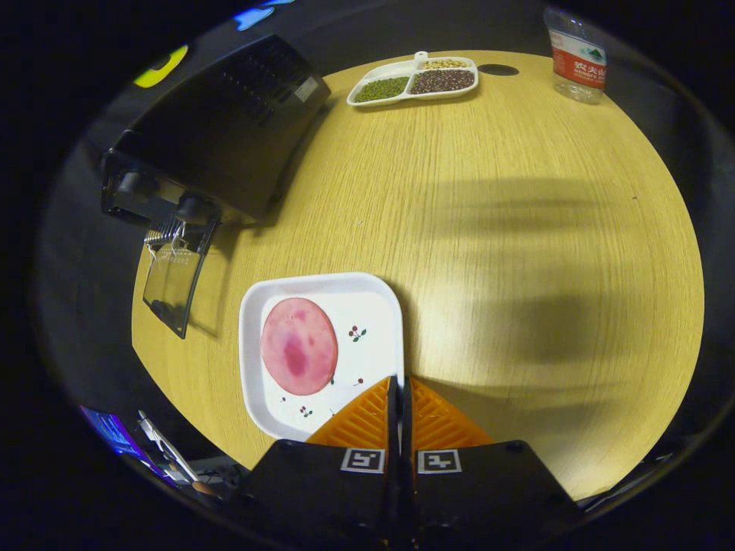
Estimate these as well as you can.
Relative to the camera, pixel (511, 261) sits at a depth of 12.5 cm.
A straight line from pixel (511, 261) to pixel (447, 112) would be 18.9 cm long.
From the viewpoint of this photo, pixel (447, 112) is 18.4 cm away.
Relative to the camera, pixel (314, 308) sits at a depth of 17.7 cm.
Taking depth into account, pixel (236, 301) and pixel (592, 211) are 31.9 cm apart.
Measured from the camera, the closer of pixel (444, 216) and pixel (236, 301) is pixel (444, 216).
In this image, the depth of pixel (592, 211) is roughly 10.5 cm.
